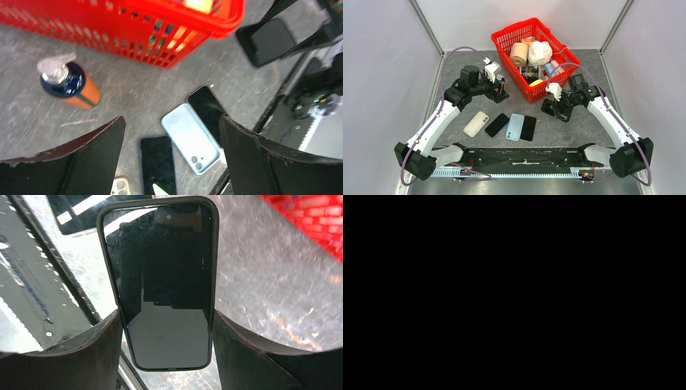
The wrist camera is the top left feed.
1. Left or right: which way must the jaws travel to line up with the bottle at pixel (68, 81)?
Left!
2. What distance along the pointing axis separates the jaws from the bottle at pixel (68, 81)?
Approx. 82 mm.
